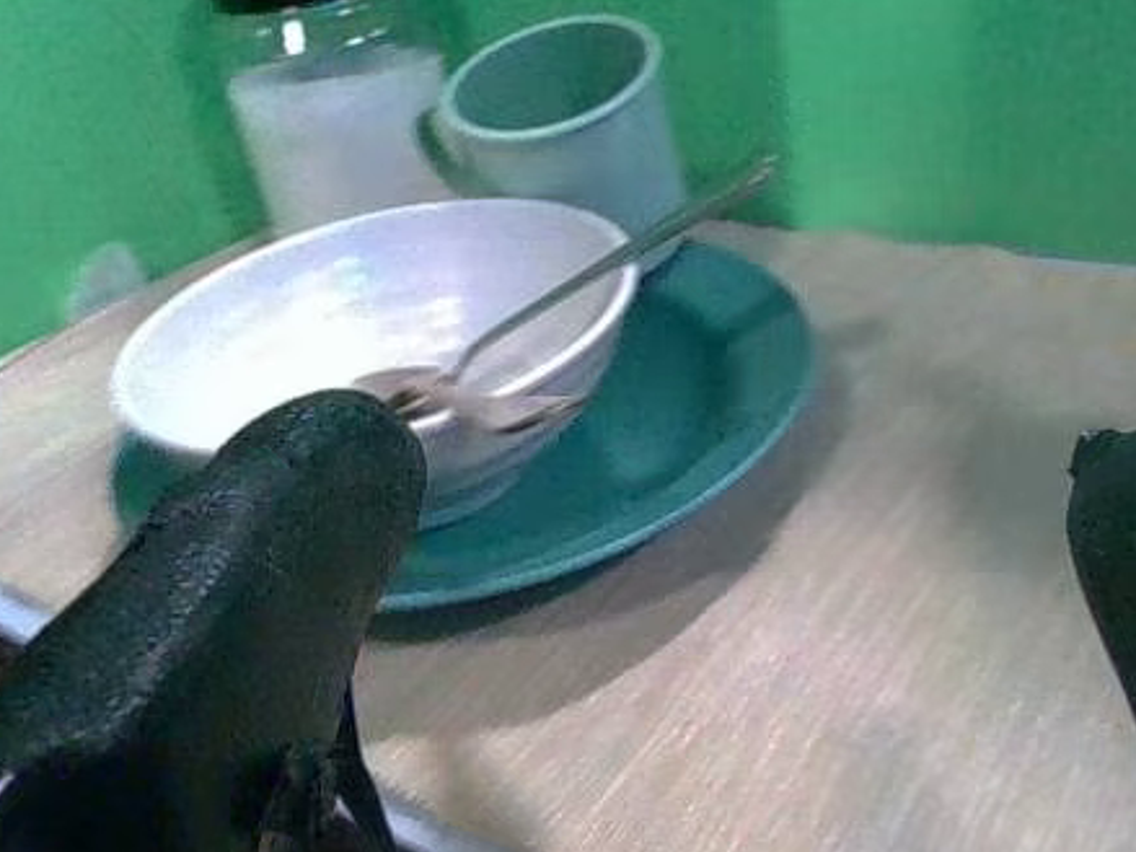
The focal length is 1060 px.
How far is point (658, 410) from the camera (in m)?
0.355
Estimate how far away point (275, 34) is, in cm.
46.8
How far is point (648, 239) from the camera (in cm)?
32.9
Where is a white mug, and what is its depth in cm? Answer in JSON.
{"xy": [536, 138], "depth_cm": 34.4}
